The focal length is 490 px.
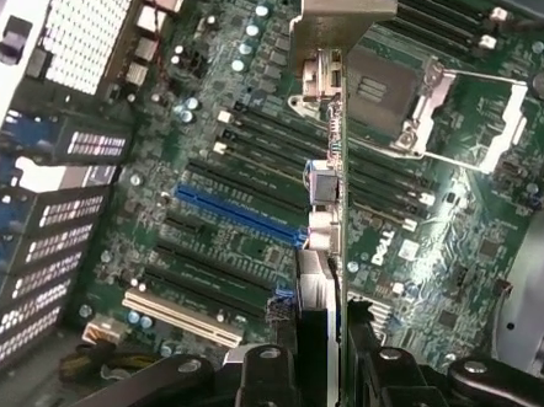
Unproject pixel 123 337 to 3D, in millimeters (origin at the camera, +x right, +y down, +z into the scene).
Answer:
(-102, 92, 344)

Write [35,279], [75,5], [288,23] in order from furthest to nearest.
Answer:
1. [288,23]
2. [35,279]
3. [75,5]

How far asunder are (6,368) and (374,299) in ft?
0.77

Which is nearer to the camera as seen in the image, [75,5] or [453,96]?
[75,5]

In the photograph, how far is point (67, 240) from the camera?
0.986ft

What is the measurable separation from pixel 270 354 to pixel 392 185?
0.25m

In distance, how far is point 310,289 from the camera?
145mm

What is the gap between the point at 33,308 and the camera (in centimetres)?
29.3

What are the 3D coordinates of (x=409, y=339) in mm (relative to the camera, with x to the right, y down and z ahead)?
(99, 98, 348)

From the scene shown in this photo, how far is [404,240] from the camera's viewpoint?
13.52 inches

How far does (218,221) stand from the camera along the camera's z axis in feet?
1.13

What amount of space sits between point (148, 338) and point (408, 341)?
0.18 metres

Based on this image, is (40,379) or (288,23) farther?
(288,23)

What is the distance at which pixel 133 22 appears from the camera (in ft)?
1.01

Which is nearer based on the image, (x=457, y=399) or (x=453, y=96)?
(x=457, y=399)

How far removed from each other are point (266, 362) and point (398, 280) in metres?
0.26

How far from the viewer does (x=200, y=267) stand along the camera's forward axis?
0.35 metres

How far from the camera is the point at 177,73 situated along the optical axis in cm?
33.7

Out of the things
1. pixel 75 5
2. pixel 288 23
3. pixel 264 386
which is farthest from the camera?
pixel 288 23

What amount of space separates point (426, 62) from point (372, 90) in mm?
43

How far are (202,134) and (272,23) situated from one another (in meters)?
0.09

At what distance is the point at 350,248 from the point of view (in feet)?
1.13

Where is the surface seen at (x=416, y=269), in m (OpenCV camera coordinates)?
(0.103, 0.047, 0.345)
